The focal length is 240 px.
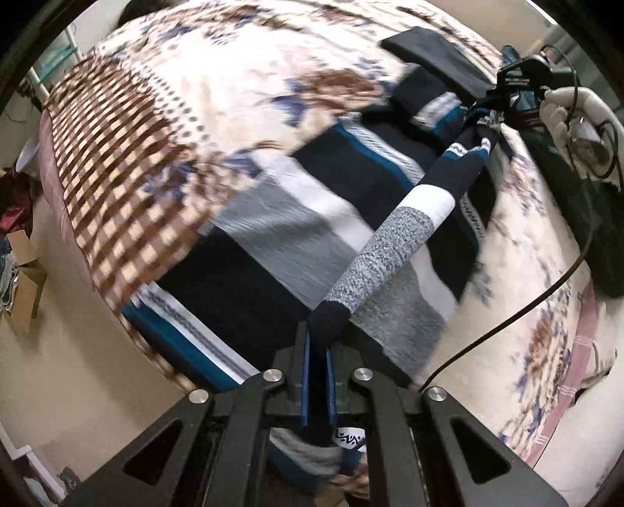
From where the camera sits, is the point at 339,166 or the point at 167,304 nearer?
the point at 167,304

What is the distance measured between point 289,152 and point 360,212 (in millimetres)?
101

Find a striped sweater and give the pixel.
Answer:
[394, 234]

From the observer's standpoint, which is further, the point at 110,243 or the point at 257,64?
the point at 257,64

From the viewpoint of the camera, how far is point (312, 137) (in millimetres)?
246

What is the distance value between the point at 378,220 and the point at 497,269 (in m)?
0.218

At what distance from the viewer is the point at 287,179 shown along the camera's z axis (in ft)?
0.744

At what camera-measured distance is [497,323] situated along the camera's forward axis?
261mm

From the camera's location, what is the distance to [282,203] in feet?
0.717

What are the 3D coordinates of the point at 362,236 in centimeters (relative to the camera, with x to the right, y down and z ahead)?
(4.5, -2.7, 22.6)

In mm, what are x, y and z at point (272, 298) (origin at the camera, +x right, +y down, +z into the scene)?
(-37, 28, 199)

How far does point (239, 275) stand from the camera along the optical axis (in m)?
0.199

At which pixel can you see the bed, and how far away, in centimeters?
(218, 70), 25.2 centimeters

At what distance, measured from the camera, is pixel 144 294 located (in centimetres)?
18.7

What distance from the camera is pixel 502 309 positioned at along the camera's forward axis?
0.882ft

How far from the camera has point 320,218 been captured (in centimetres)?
22.0

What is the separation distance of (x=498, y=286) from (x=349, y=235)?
25.0 cm

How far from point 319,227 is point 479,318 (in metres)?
0.242
